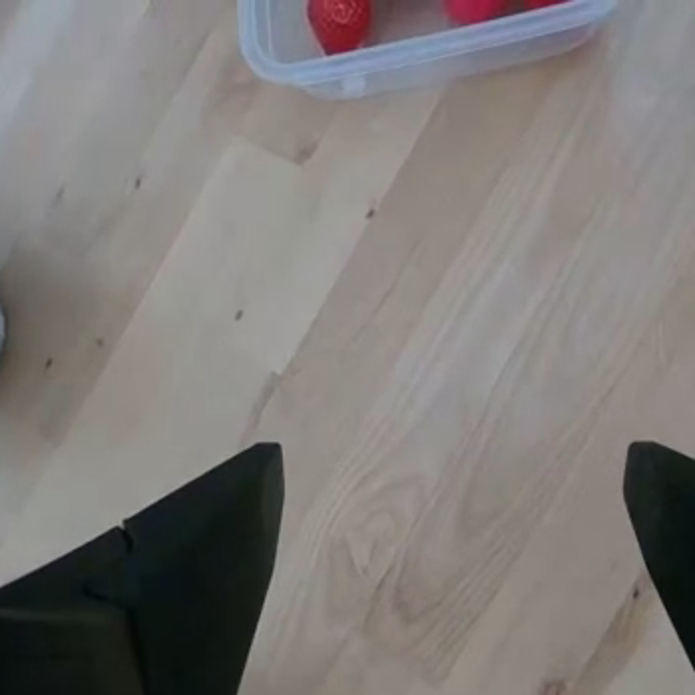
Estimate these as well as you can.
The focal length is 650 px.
| the red strawberry located at (331,32) offset from the gripper tips along pointing direction | 25.4 cm |
| gripper centering move for the red strawberry located at (331,32) | left: 4.5 cm and up: 10.1 cm |
